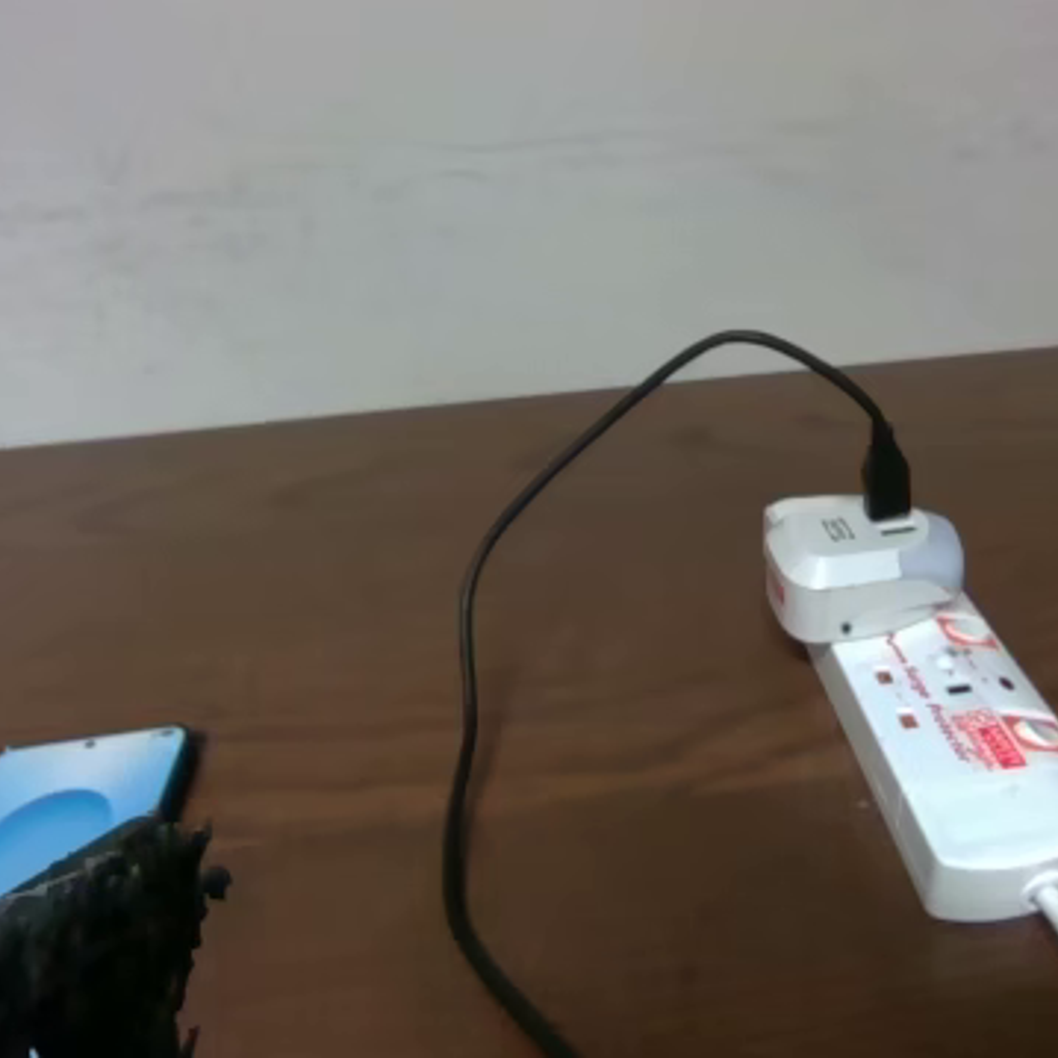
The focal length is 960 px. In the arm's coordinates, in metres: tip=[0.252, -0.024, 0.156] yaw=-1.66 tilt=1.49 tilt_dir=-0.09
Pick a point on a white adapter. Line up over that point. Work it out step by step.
White adapter: pixel (856, 558)
Going straight down, the gripper lands: below the image
Offset right in the image ≈ 0.074 m
Offset up in the image ≈ 0.226 m
Image right, in the arm's axes = (cos(yaw), sin(yaw)) = (cos(-1.66), sin(-1.66)) = (-0.089, -0.996)
Image up, in the arm's axes = (-sin(yaw), cos(yaw)) = (0.996, -0.089)
Move = offset right × image right + offset up × image up = 0.074 × (-0.089, -0.996) + 0.226 × (0.996, -0.089) = (0.219, -0.094) m
Target = tip + move = (0.252, -0.024) + (0.219, -0.094) = (0.471, -0.118) m
Distance to move = √(0.219² + (-0.094)²) = 0.238 m
Lined up to begin with (within 0.02 m)? 0.238 ≥ 0.02, so no
